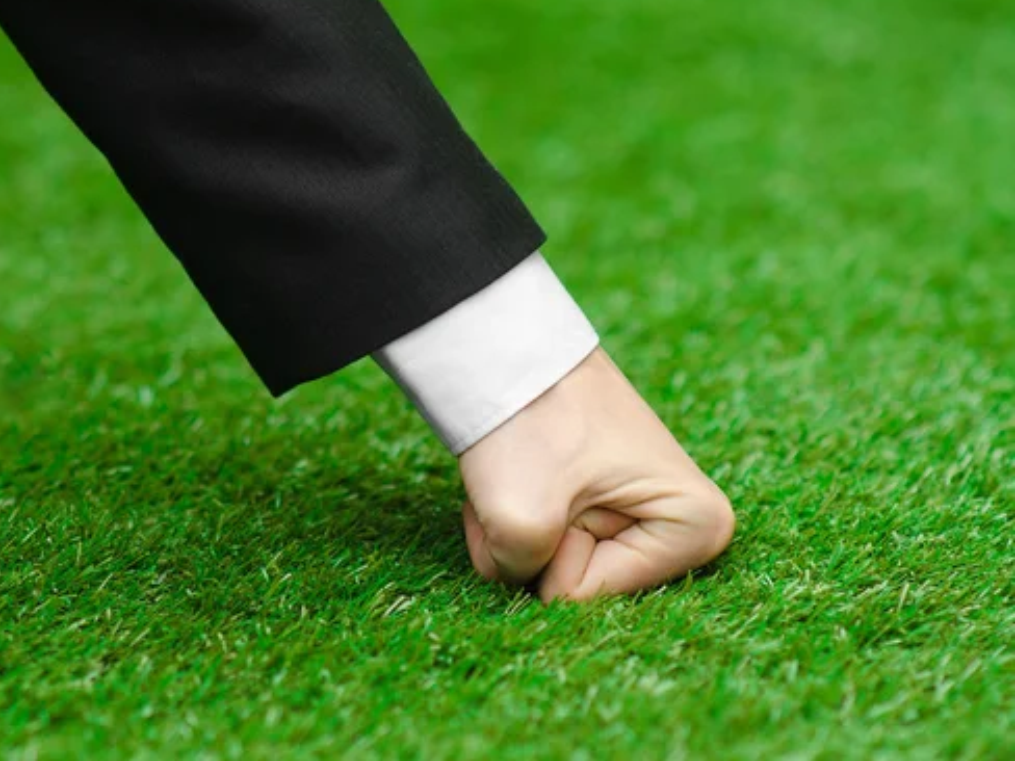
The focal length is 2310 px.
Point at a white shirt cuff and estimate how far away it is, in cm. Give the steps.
Location: (491, 354)
Edge pixels: (412, 402), (575, 302)
Apparent size = √((575 − 412)² + (402 − 302)²) = 191 px
Real size ≈ 7.5 cm
Depth = focal length × real size ÷ apparent size = 2310 × 7.5 ÷ 191 = 90.7 cm
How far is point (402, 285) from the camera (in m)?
0.882
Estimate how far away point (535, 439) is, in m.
0.915
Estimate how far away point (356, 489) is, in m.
1.097
